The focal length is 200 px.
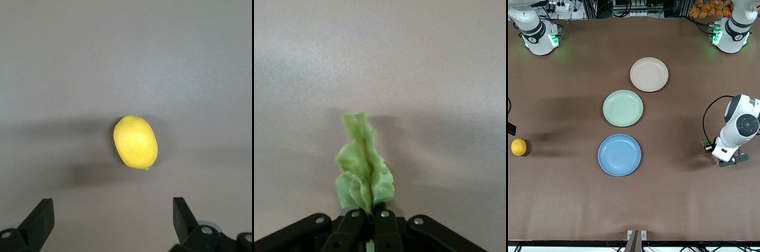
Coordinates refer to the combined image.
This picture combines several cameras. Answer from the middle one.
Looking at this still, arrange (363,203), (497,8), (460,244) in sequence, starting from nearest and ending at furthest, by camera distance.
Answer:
(460,244) → (363,203) → (497,8)

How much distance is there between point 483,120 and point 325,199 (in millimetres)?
156

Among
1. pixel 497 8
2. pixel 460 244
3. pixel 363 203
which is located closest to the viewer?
pixel 460 244

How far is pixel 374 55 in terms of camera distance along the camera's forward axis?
0.167 meters

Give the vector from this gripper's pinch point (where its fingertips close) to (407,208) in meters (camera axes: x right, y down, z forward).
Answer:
(0.029, 0.011, 0.019)

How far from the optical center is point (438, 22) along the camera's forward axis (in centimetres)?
16.1

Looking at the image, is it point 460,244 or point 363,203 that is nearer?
point 460,244

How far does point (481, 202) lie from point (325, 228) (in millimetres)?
140

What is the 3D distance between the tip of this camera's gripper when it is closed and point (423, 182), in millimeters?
47

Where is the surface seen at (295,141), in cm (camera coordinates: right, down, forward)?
(-7.4, 1.4, 18.1)

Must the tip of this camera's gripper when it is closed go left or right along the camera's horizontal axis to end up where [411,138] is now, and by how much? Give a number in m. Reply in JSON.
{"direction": "right", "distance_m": 0.031}

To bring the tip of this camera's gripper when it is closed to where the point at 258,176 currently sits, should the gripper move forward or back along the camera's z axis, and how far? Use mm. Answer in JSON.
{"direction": "forward", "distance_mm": 24}

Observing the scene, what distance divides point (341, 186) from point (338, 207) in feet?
0.176

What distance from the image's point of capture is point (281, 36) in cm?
17.0

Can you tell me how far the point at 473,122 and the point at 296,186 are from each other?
0.166 m

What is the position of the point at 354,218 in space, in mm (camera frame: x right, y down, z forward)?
(-15, 52, 114)

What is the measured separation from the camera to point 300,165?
18.4 centimetres

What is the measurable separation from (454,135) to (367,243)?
108 mm

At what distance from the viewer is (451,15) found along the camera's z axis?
6.27 inches

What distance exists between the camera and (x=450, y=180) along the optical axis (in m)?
0.177

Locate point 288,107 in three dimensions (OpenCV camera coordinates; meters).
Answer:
(-0.079, -0.016, 0.177)

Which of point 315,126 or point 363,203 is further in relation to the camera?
point 315,126

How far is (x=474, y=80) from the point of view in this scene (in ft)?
0.540

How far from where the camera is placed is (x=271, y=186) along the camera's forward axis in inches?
7.41

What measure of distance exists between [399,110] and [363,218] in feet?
0.299

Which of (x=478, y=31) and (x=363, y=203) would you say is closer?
(x=363, y=203)

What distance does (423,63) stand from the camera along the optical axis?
166 mm
